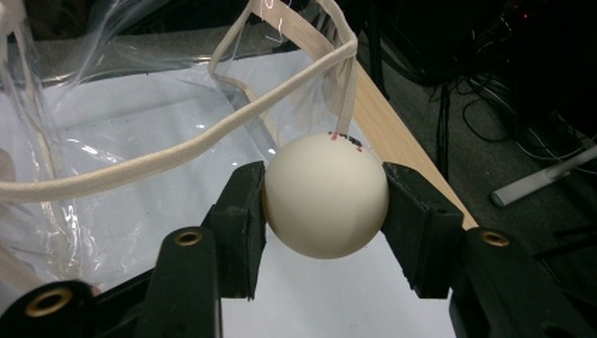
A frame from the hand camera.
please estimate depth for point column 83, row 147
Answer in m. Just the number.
0.337
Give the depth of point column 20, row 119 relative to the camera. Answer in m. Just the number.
0.336
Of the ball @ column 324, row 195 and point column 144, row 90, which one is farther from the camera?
point column 144, row 90
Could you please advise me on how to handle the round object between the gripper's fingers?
Keep a gentle, even grip on both sides so it doesn't slip out and roll away.
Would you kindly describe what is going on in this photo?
A dark two-fingered gripper is holding a smooth, off-white ball above a white surface. Clear plastic with cream-coloured trim lies to the left, and a wooden edge runs behind the ball. Dark flooring with some cables is visible in the background on the right.
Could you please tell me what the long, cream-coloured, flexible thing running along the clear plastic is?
It looks like a fabric strap or trim on the edge of the clear plastic.
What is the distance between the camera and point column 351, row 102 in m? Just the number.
0.229
